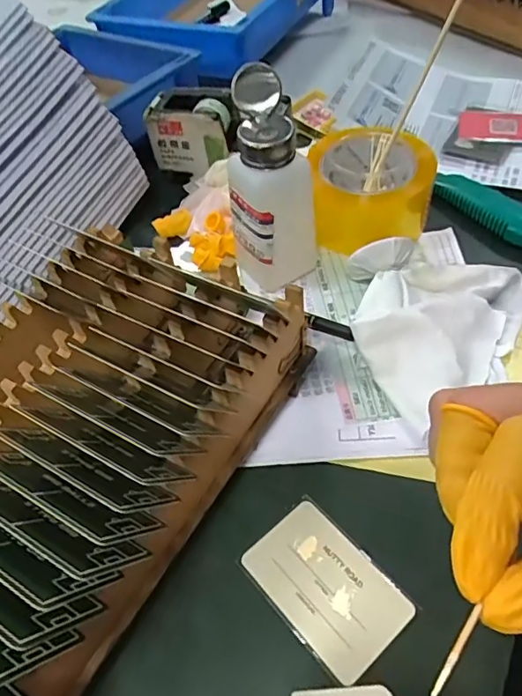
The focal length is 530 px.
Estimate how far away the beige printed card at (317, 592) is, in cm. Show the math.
Edge pixels: (270, 529), (384, 650)
True size ≈ 9.2 cm
Size in the image = √((384 − 270)² + (650 − 529)²) = 166 px
Depth = focal length × true size ÷ size in the image = 530 × 9.2 ÷ 166 = 29.4 cm
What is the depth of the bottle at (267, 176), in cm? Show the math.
Edge pixels: (260, 62), (278, 291)
True size ≈ 17.3 cm
Size in the image = √((278 − 260)² + (291 − 62)²) = 230 px
Depth = focal length × true size ÷ size in the image = 530 × 17.3 ÷ 230 = 39.9 cm
